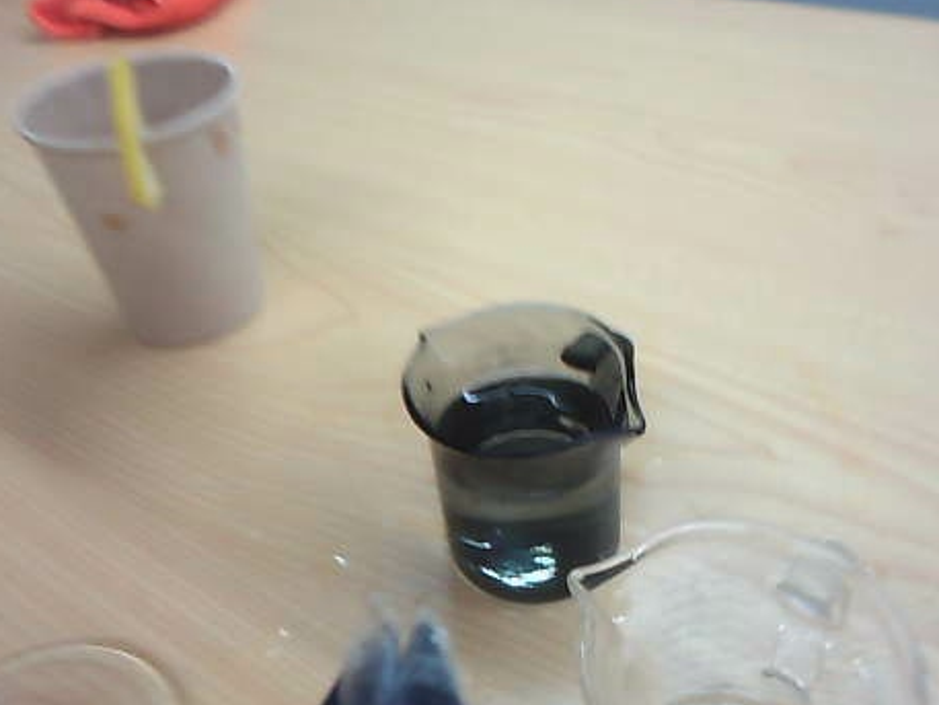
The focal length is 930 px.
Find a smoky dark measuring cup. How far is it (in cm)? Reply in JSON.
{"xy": [518, 391], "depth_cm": 26.0}
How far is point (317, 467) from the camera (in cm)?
30.0
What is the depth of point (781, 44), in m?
0.544
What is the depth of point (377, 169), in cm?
46.0
